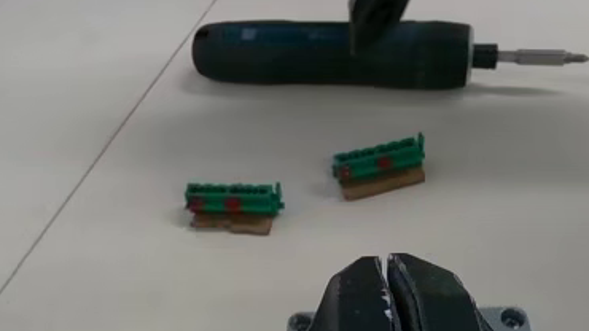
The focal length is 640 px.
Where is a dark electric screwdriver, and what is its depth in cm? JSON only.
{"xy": [424, 53], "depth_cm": 33.4}
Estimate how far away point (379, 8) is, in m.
0.296
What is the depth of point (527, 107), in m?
0.335
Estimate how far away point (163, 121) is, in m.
0.358
